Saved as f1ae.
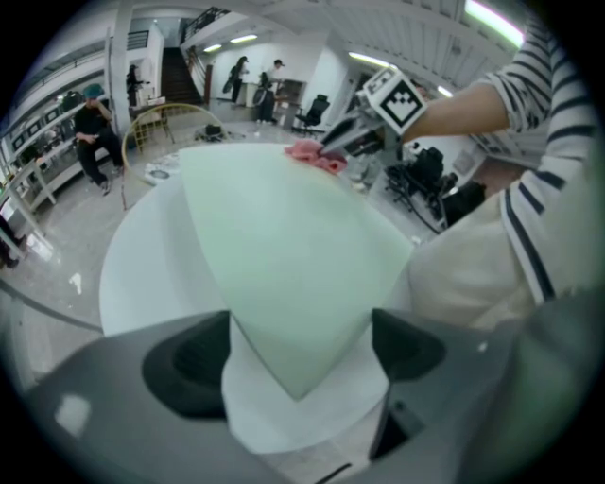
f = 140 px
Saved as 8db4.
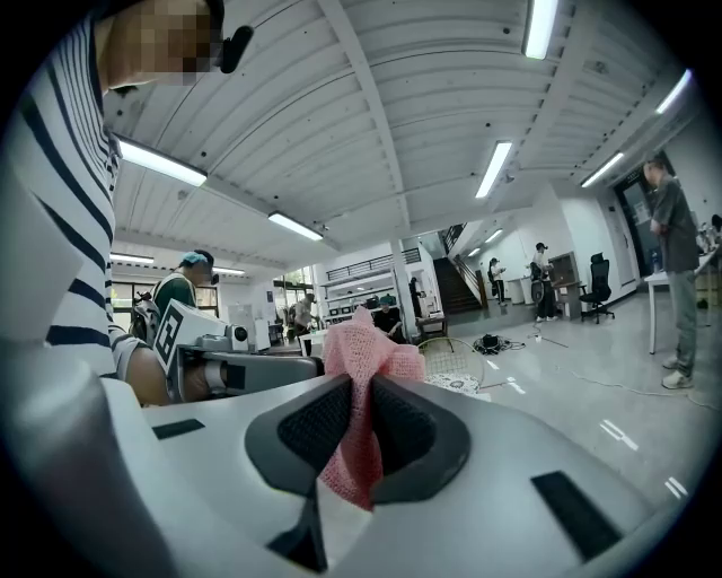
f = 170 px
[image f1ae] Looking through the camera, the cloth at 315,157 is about 229mm away.
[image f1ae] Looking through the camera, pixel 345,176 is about 2210mm away.
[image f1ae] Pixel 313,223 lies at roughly 127mm from the camera.
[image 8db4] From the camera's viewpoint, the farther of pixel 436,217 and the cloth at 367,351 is pixel 436,217.
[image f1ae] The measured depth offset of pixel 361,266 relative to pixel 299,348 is 42mm.
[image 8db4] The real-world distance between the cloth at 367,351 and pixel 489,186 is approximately 3078mm.
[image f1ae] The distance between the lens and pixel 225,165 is 132mm.
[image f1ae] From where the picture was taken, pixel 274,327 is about 81mm away.
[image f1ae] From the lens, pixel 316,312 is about 93mm away.
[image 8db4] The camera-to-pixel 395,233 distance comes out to 3961mm.
